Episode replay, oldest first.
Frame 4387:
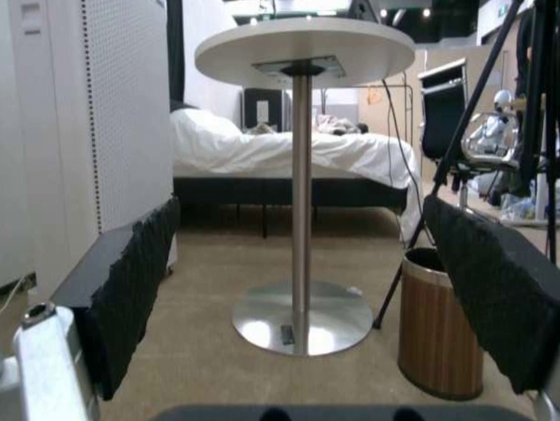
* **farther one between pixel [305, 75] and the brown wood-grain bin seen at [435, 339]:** Pixel [305, 75].
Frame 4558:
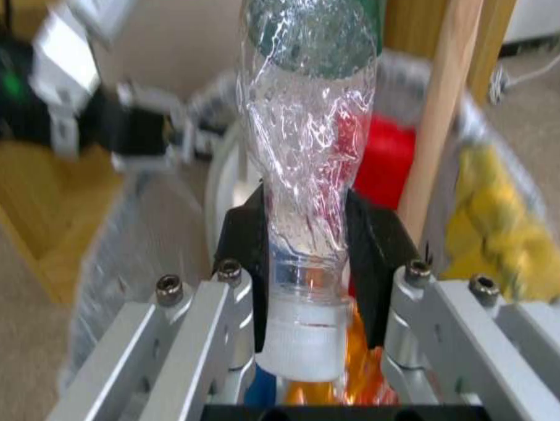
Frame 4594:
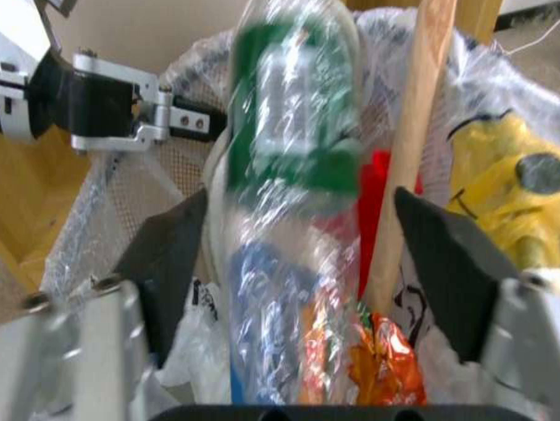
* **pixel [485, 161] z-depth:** 12.2 cm.
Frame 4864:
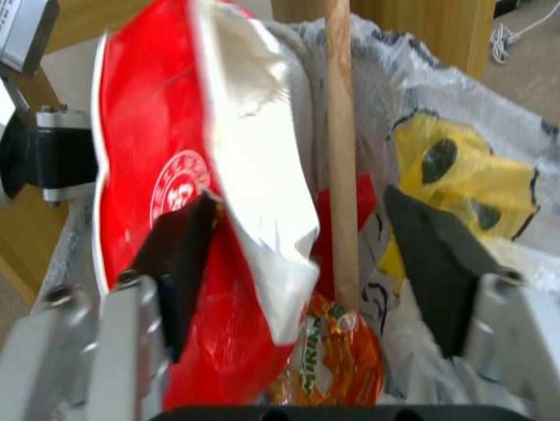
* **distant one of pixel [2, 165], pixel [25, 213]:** Pixel [25, 213].
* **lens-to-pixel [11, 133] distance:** 15.8 cm.
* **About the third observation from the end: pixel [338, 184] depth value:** 11.7 cm.
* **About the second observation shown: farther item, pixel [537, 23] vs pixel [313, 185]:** Pixel [537, 23].
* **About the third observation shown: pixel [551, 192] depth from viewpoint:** 10.2 cm.
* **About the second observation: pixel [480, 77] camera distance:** 36.8 cm.
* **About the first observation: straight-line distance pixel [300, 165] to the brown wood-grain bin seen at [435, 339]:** 62.0 cm.
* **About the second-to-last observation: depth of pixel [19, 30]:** 13.9 cm.
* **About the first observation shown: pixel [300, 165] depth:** 115.3 cm.
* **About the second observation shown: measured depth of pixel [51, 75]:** 16.1 cm.
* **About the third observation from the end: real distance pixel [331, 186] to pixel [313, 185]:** 0.7 cm.
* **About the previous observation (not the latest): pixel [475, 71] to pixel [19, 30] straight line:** 20.8 cm.
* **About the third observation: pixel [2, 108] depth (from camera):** 14.6 cm.
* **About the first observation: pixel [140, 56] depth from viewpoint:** 130.4 cm.
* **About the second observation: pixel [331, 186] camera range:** 11.6 cm.
